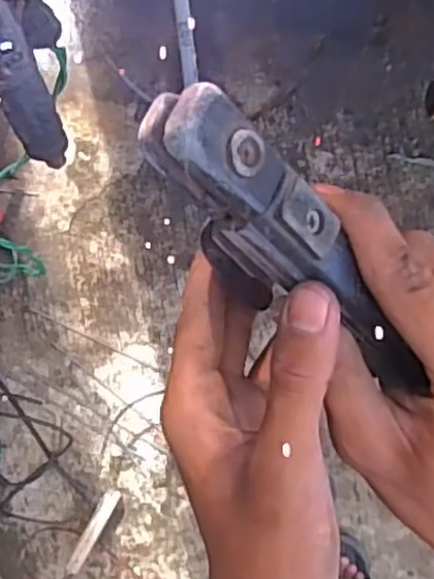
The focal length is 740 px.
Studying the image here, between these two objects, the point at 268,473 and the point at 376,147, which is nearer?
the point at 268,473

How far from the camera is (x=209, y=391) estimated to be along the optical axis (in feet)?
0.929

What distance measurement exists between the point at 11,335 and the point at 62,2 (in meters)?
0.587

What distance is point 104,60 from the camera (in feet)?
4.107

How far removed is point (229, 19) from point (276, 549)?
3.840ft

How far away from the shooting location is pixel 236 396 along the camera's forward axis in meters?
0.302

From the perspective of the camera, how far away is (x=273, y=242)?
0.236 meters

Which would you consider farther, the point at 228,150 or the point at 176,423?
the point at 176,423

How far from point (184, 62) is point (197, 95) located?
3.625 ft

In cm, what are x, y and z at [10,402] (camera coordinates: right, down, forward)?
(-33.0, 18.0, 117.5)

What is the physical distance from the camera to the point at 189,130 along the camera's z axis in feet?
0.673

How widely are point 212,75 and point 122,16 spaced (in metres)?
0.188

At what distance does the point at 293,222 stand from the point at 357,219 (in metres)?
0.031

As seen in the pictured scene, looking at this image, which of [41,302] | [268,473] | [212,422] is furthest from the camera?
[41,302]

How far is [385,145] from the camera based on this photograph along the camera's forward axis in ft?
4.177

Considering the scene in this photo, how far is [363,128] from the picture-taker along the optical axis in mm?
1275

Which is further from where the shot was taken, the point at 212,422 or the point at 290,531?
the point at 212,422

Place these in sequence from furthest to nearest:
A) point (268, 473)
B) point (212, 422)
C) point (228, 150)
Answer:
point (212, 422)
point (268, 473)
point (228, 150)

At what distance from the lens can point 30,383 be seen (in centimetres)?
118.1

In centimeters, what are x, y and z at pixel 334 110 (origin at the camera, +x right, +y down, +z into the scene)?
(19.8, -30.6, 126.6)

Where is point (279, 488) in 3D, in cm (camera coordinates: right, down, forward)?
(2.0, 6.4, 24.6)

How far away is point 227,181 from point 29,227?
1030mm

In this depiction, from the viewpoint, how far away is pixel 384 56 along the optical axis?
1.297 meters
